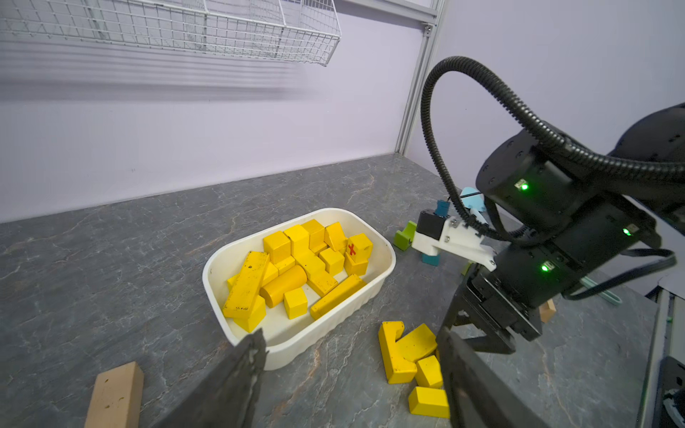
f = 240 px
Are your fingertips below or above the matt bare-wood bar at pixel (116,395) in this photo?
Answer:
above
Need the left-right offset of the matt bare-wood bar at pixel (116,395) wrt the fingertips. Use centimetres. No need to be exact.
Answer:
left by 21 cm
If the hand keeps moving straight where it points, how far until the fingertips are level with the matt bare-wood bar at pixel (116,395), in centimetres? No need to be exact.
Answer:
6 cm
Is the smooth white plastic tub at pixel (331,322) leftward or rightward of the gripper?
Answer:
left
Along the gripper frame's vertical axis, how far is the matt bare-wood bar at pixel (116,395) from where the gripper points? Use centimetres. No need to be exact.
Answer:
down by 15 cm
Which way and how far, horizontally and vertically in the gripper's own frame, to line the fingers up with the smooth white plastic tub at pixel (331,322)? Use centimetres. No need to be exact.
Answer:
left by 2 cm, then down by 16 cm
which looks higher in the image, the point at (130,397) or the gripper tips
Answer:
the gripper tips
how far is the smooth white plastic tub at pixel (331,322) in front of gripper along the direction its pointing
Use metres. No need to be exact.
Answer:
0.14 m
